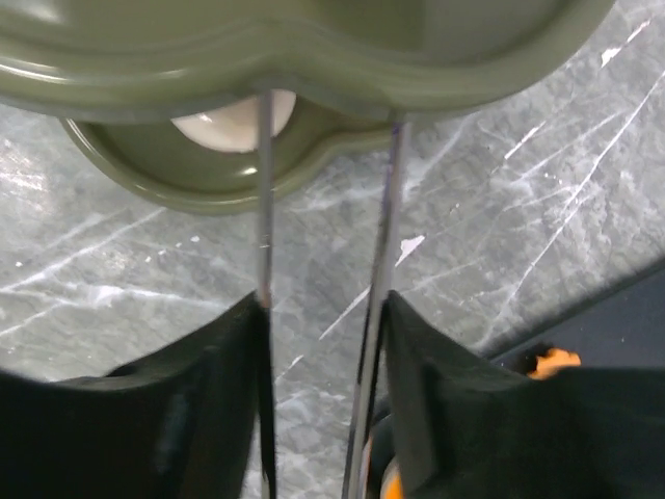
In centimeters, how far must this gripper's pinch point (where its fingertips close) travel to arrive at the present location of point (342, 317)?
12.5

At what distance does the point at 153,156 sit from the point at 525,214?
24.5 cm

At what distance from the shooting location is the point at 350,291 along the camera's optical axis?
269mm

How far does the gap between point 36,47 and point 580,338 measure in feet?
1.174

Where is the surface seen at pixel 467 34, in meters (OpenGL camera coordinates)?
(0.034, 0.056, -0.108)

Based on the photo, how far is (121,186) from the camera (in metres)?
0.230

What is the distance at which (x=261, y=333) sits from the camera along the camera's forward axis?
0.428 feet

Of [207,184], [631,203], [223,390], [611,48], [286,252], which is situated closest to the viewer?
[223,390]

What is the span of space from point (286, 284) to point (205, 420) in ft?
0.589

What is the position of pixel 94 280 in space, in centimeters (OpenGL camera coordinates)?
(-14.2, -1.9, -23.4)

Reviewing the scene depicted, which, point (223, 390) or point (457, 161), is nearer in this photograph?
point (223, 390)

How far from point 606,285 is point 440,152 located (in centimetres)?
17.3

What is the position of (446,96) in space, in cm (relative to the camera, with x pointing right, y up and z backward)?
(2.7, 3.9, -10.5)

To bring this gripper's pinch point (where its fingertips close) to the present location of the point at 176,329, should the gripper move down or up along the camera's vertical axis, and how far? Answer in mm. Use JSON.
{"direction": "down", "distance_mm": 31}

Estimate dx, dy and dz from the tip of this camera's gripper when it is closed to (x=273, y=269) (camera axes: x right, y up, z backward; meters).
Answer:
(-0.036, 0.005, -0.107)

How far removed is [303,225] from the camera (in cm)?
25.6

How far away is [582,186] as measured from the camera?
296mm

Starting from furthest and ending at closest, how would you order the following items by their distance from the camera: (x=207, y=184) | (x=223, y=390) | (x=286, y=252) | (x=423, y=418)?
(x=286, y=252)
(x=207, y=184)
(x=223, y=390)
(x=423, y=418)

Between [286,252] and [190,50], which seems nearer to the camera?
[190,50]

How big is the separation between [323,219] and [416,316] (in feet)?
0.500

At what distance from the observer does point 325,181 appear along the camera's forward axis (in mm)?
255

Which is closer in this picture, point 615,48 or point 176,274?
point 176,274

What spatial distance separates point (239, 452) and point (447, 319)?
0.209 metres

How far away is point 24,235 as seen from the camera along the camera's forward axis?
0.733 feet

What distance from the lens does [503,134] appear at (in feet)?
0.905

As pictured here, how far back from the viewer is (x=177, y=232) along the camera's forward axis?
0.789 feet

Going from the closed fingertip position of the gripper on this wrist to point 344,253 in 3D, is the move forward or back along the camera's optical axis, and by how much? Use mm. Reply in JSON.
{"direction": "forward", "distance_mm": 115}
